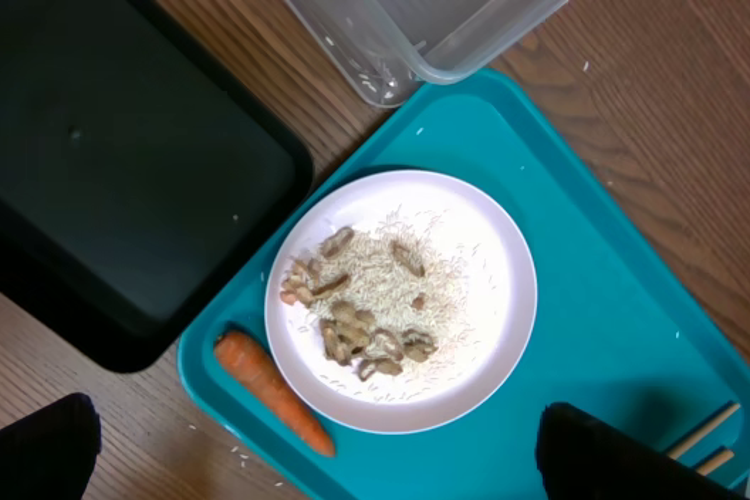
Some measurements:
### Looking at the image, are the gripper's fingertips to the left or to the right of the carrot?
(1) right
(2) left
1

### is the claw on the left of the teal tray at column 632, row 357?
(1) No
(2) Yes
2

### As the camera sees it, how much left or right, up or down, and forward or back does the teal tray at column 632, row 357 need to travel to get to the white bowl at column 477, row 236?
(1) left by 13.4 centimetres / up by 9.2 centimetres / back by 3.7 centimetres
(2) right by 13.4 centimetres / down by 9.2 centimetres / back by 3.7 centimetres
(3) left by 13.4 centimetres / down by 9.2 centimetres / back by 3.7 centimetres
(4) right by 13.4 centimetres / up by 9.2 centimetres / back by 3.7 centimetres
1

